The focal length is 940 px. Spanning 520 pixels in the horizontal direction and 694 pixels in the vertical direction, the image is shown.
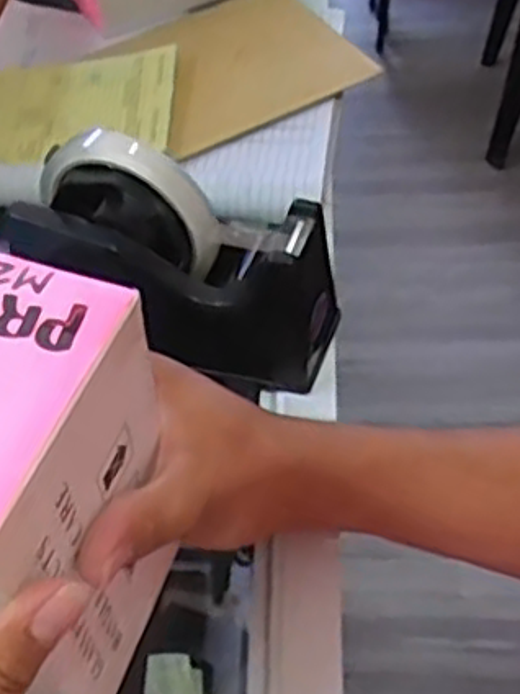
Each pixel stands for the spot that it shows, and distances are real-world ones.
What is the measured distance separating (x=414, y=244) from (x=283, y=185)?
4.899 feet

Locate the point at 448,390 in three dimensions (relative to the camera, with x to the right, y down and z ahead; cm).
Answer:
(34.7, 8.1, 179.3)

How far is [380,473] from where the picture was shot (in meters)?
0.39

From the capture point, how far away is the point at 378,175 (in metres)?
2.12

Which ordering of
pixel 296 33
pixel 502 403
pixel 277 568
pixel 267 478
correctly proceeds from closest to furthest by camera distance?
pixel 267 478 < pixel 277 568 < pixel 296 33 < pixel 502 403

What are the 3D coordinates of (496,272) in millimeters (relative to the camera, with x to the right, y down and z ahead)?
(475, -150, 1978)

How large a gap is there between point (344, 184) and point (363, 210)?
0.08m

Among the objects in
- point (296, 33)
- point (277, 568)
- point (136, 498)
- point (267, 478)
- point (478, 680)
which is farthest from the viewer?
point (478, 680)

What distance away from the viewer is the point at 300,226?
442 millimetres

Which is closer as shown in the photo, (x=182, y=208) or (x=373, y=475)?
(x=373, y=475)

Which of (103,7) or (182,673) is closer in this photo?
(103,7)

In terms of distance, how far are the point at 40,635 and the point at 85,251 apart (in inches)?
8.71

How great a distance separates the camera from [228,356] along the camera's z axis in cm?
46.9

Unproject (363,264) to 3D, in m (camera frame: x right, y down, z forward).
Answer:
(0.207, -0.166, 1.946)

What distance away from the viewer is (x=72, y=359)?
10.85 inches

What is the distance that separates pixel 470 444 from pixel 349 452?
0.179 ft

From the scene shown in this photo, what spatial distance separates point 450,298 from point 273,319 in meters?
1.51

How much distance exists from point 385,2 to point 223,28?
1.89 meters

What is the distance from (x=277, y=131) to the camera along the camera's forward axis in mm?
583

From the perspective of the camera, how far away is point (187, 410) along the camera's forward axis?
0.36 m

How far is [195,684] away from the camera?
86.4 centimetres

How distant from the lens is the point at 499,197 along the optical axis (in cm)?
210.3

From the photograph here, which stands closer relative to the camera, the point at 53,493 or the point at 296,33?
the point at 53,493
